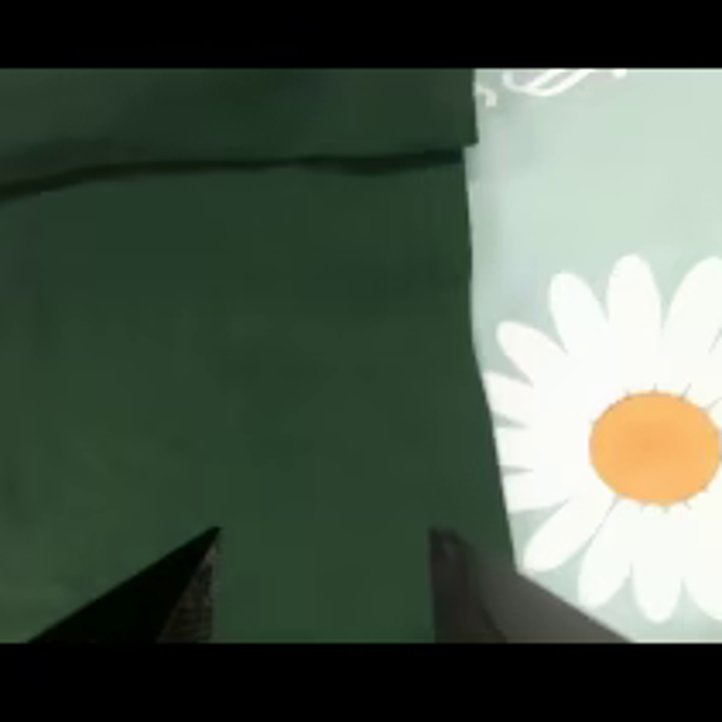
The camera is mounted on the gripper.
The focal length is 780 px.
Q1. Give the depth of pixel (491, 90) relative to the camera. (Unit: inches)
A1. 9.7 in or so.

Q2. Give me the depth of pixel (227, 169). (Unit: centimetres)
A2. I'd estimate 27.6 cm.

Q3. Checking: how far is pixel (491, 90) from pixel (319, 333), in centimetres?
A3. ~9.8 cm

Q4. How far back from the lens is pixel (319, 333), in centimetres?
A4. It's 28.4 cm away.

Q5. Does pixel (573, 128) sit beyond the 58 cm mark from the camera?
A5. No

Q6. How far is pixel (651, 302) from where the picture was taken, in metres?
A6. Roughly 0.251 m from the viewpoint.

